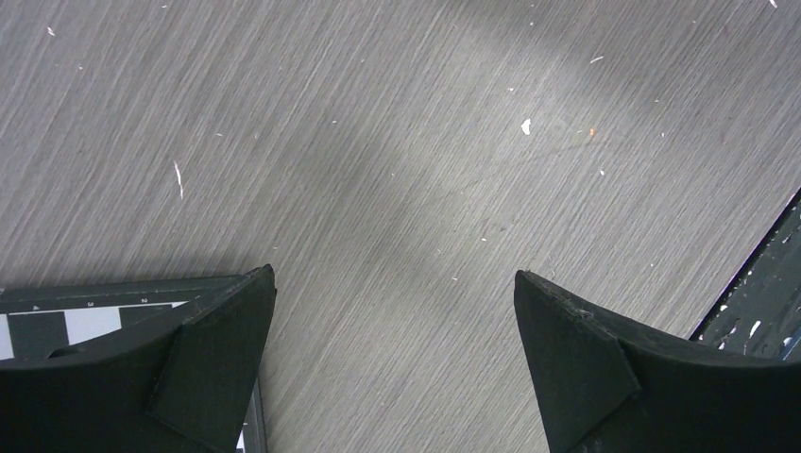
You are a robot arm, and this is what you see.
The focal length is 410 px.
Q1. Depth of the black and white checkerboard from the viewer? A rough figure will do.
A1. Roughly 267 millimetres.

